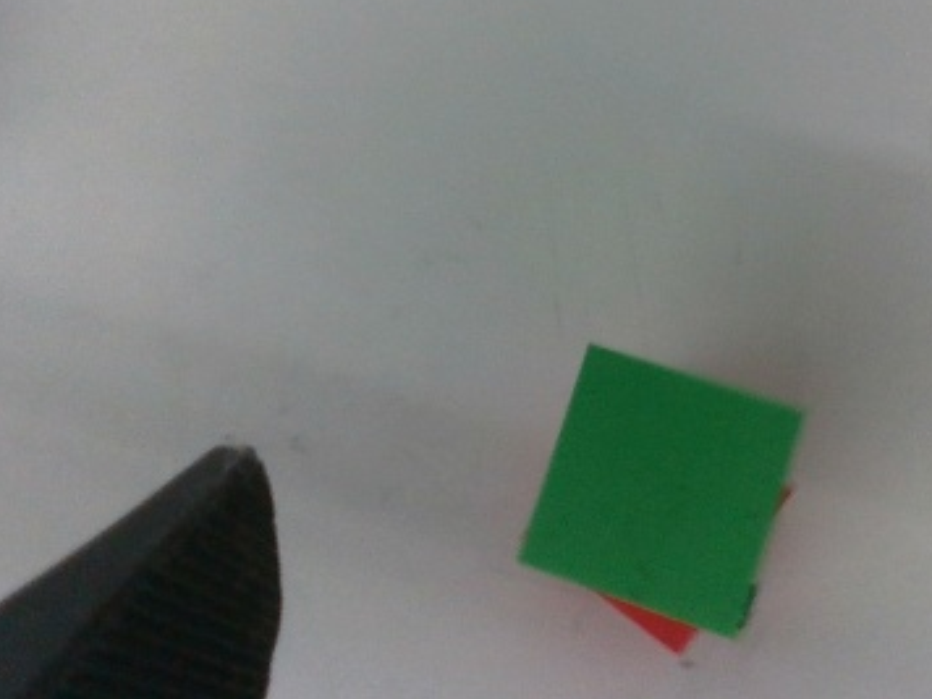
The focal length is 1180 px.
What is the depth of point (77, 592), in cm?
8.6
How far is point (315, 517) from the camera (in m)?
0.36
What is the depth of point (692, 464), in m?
0.26
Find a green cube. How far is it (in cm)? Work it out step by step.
Position in the image: (671, 454)
Edge pixels: (628, 600), (700, 381)
Size in pixels = √((700 - 628)² + (600 - 381)²) = 231 px
True size ≈ 4.9 cm
Distance = focal length × true size / size in pixels = 1180 × 4.9 / 231 = 25.0 cm
